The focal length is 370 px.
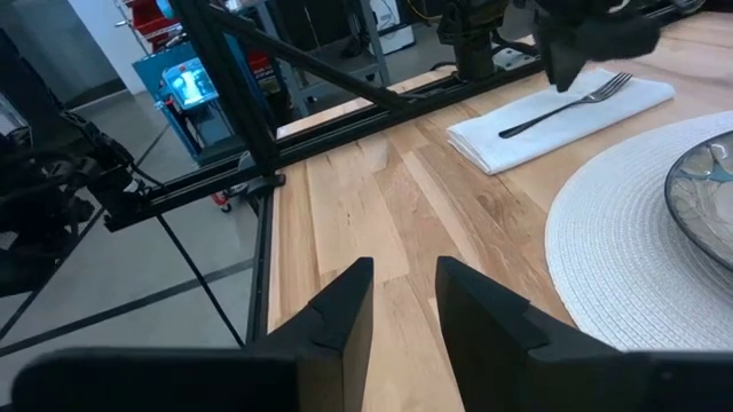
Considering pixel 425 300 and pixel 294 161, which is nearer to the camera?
pixel 425 300

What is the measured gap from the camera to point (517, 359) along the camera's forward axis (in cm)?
6.0

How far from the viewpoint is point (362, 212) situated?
1.393 feet

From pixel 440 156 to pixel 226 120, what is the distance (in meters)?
2.044

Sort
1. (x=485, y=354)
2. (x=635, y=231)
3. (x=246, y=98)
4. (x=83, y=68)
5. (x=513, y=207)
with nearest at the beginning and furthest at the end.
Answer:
(x=485, y=354) < (x=635, y=231) < (x=513, y=207) < (x=246, y=98) < (x=83, y=68)

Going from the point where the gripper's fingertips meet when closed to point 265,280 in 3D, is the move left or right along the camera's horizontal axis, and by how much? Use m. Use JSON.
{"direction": "left", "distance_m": 0.117}

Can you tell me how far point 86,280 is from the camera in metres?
2.124

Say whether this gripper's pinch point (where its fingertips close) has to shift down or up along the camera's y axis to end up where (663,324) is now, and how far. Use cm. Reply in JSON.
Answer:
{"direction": "down", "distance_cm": 5.3}

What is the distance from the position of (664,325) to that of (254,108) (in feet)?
1.673

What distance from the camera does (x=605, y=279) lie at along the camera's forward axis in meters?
0.265

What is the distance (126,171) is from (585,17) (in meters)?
0.613

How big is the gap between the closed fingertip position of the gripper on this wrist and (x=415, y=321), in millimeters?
193

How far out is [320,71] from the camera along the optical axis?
1.715ft

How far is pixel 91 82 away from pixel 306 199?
518.5 cm

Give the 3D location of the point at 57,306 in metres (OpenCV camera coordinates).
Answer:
(-1.687, 0.527, 1.995)

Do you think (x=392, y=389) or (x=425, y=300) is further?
(x=425, y=300)

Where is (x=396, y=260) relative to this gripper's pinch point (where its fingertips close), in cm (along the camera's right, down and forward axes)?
(1.5, 2.9, 23.8)

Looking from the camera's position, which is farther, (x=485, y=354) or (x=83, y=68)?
(x=83, y=68)

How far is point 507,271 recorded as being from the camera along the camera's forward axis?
298mm

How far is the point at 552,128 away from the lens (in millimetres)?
434

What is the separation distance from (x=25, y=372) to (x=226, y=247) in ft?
6.609

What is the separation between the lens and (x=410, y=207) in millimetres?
403

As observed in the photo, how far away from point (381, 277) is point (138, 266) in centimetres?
219.2

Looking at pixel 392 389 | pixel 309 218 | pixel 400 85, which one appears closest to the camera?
pixel 392 389

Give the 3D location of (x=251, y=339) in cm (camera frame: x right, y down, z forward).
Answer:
(-10.3, 11.4, 32.4)

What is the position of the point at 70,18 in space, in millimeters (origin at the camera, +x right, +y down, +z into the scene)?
(-3237, -2064, 3995)

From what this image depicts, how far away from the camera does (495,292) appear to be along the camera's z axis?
0.260ft
